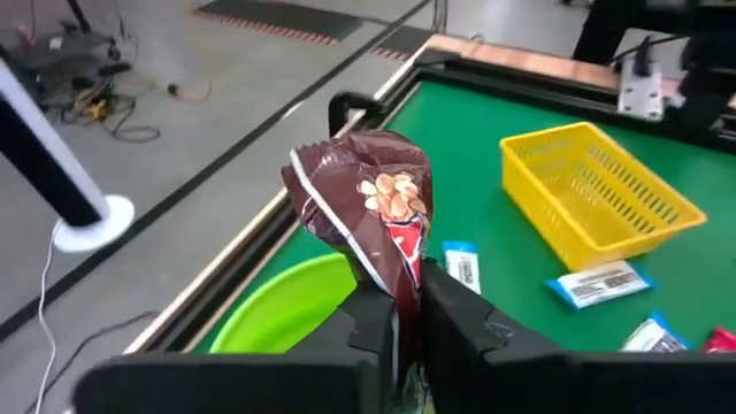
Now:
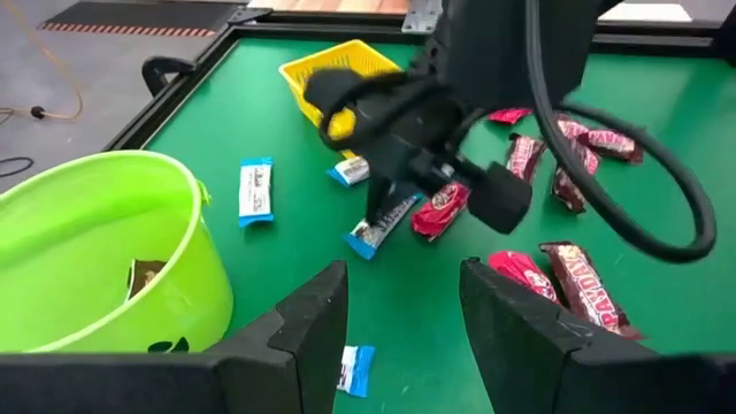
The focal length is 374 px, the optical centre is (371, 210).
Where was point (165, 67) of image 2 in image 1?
[353, 103]
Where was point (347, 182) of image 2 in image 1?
[577, 304]
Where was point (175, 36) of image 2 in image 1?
[301, 39]
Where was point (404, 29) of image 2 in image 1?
[621, 109]
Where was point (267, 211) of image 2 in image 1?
hidden
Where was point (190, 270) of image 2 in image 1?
out of view
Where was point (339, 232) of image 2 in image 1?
hidden
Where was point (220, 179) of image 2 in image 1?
hidden
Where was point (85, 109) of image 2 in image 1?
[212, 94]
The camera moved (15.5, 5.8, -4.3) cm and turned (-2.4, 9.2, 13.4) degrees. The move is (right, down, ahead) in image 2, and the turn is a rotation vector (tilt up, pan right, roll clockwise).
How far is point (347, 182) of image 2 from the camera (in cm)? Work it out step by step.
Match in image 1: (577, 304)
Lens distortion: small
With the camera's turn undone = (577, 304) rotated by (2.4, -9.2, -13.4) degrees = (517, 242)
Shift in x = 517 - 347 = 170 px
Pixels from centre = 517 - 371 = 146 px
Depth = (focal length × move right - pixels from centre × move ahead) / shift = (374 × 15.5 - 146 × (-4.3)) / 170 = (5797 - (-627.8)) / 170 = 6424.8 / 170 = 37.8 cm
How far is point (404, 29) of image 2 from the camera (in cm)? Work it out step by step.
Match in image 1: (621, 109)
Lens distortion: small
With the camera's turn undone = (621, 109) rotated by (2.4, -9.2, -13.4) degrees = (516, 56)
Shift in x = 516 - 404 = 112 px
Pixels from centre = 516 - 371 = 145 px
Depth = (focal length × move right - pixels from centre × move ahead) / shift = (374 × 15.5 - 145 × (-4.3)) / 112 = (5797 - (-623.5)) / 112 = 6420.5 / 112 = 57.3 cm
